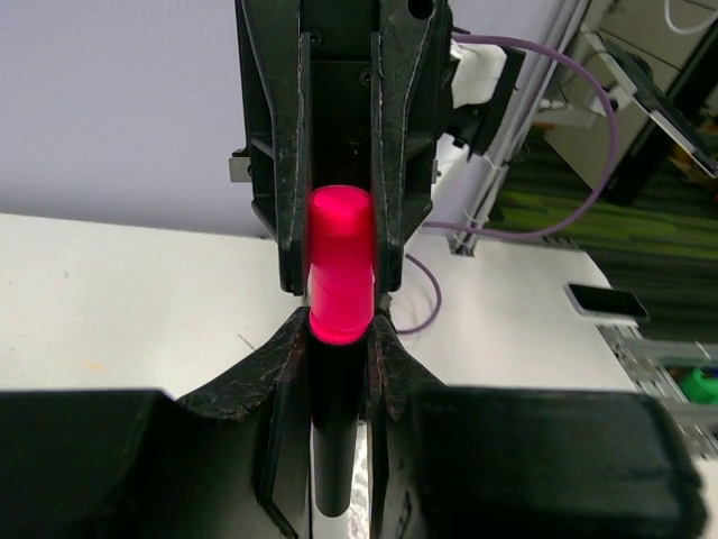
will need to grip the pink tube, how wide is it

approximately 1.5 cm

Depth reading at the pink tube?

approximately 10.3 cm

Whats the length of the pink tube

approximately 4.1 cm

